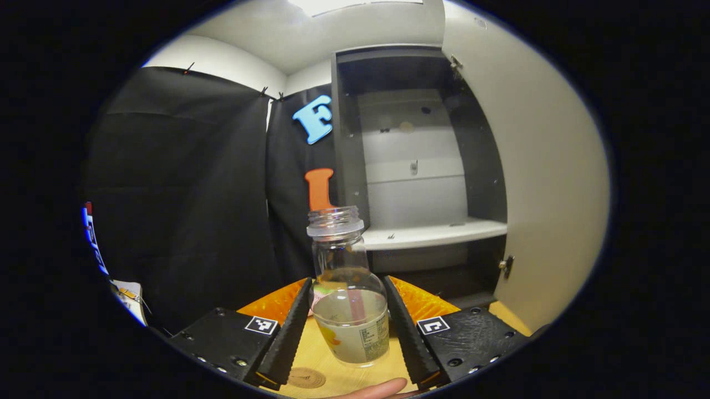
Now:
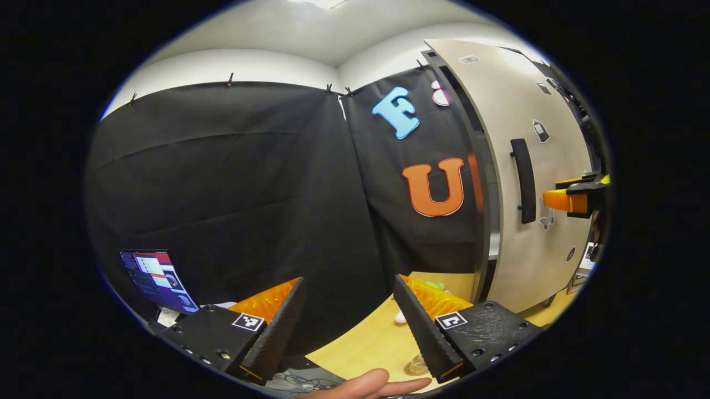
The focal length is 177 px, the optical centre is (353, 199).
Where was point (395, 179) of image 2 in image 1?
[297, 182]
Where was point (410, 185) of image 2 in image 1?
[311, 188]
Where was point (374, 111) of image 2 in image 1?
[294, 116]
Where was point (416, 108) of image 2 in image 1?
[333, 115]
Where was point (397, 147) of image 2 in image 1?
[306, 151]
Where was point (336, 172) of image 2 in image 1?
[242, 168]
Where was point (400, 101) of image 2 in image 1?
[321, 108]
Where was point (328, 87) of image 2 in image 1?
[263, 90]
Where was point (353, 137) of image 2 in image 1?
[269, 138]
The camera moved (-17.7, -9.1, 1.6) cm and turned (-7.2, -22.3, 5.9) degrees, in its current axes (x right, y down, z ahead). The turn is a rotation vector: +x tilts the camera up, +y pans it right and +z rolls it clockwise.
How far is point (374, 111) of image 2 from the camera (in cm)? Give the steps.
Match in image 1: (294, 116)
Lens distortion: too large to triangulate
Depth ≈ 91.6 cm
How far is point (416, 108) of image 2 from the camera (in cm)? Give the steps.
Match in image 1: (333, 115)
Lens distortion: too large to triangulate
Depth ≈ 76.6 cm
